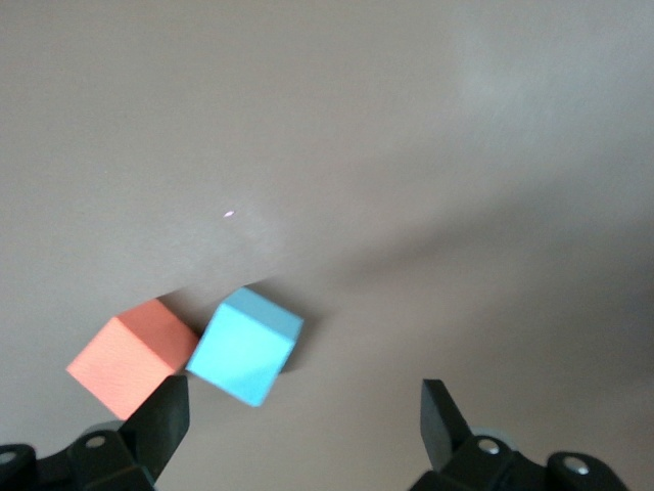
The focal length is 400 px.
**Question:** Let me know the depth of point (342, 323).
**Answer:** ~348 mm

**Question:** Is the camera more than 100 mm away from point (121, 339)? Yes or no?
**Answer:** Yes

**Question:** In this picture, how far from the camera is point (517, 58)?
**Answer:** ~318 mm

**Question:** the depth at point (395, 429)?
**Answer:** ~356 mm

**Question:** For this image, determine the depth of point (603, 315).
**Answer:** ~338 mm

**Question:** What's the range from the camera to point (20, 333)?
**Answer:** ~361 mm

